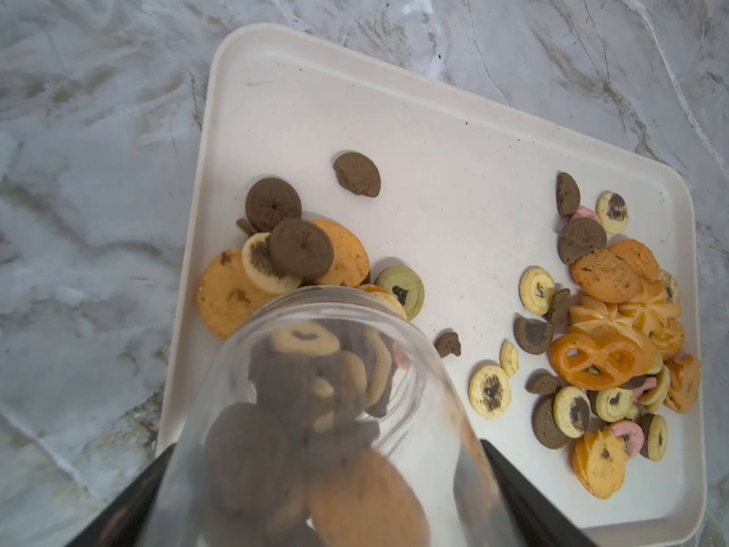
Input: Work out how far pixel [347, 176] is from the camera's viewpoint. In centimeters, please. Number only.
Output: 17.7
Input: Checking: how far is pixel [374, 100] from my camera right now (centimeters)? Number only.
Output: 19.3
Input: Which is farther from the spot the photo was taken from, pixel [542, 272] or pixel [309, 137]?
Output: pixel [542, 272]
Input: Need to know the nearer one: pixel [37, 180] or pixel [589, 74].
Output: pixel [37, 180]
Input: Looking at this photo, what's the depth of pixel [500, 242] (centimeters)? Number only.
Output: 21.9
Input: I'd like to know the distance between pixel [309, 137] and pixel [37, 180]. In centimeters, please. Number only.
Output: 12.9
